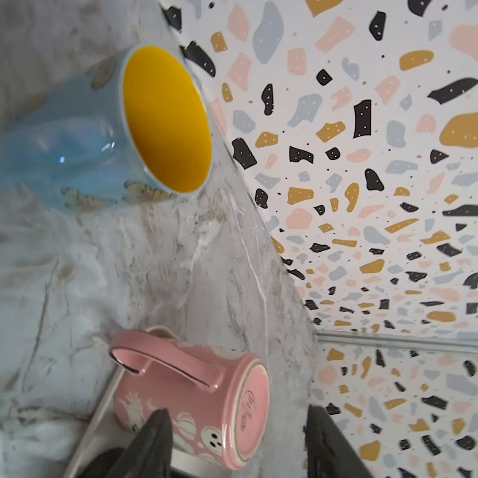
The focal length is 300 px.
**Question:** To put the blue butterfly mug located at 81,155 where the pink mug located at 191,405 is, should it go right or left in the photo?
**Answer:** Right.

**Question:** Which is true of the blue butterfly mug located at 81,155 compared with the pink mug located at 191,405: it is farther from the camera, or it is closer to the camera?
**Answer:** Closer.

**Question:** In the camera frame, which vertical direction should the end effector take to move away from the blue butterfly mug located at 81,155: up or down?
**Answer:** Down.

